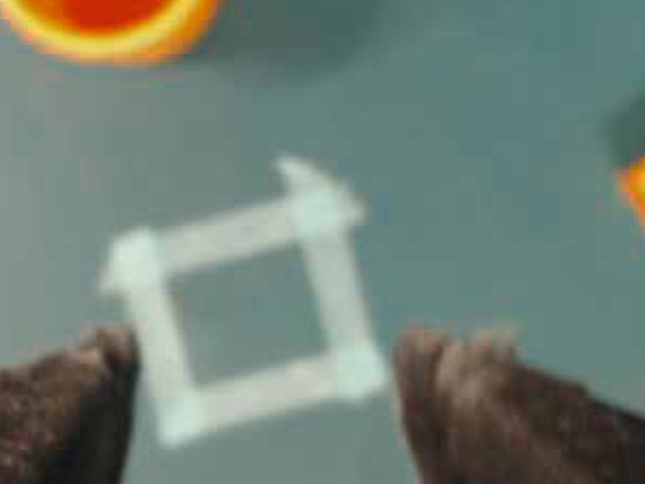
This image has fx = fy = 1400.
Camera distance of the point at (216, 80)?
A: 25.6 cm B: 37.0 cm
Answer: B
What's the distance from my viewpoint to the point at (360, 136)?
A: 9.6 cm B: 23.6 cm C: 15.0 cm D: 36.9 cm
Answer: D
How far is the point at (310, 233) from me, looking through this camera?
A: 22.4 cm B: 13.5 cm C: 37.0 cm D: 8.2 cm
Answer: C
